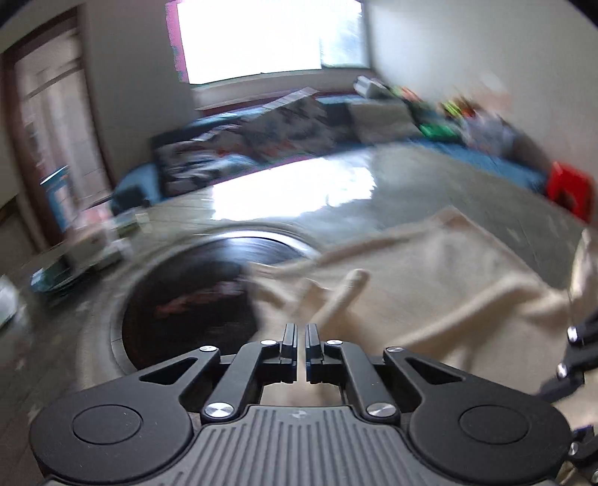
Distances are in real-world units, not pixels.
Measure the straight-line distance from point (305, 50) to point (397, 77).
Somewhere around 1.01 m.
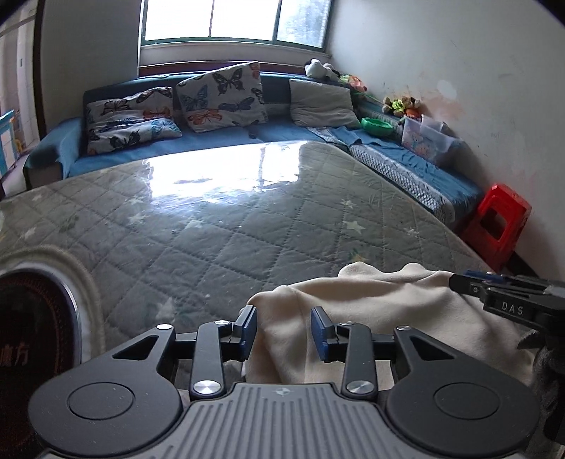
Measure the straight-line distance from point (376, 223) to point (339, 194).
Somewhere around 0.08 m.
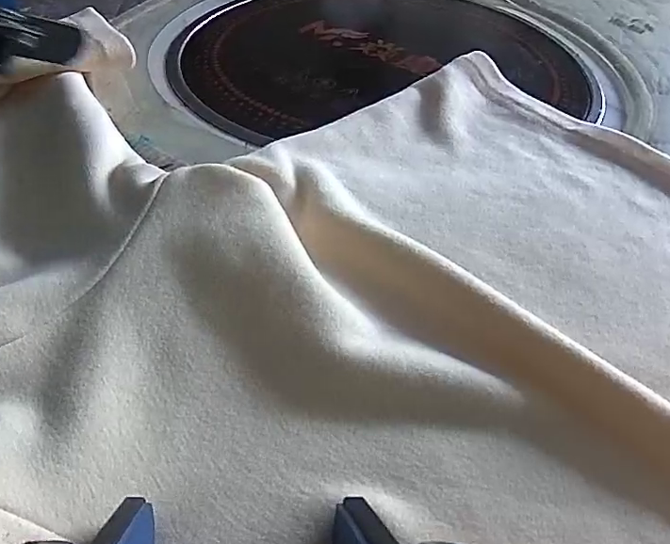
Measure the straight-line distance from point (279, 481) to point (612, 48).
Somewhere around 0.37 m.
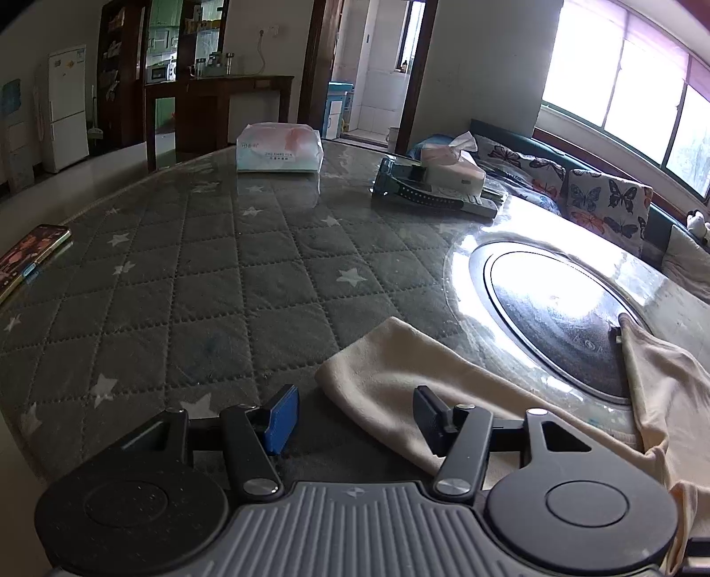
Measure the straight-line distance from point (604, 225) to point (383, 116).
Somewhere around 3.18 m.
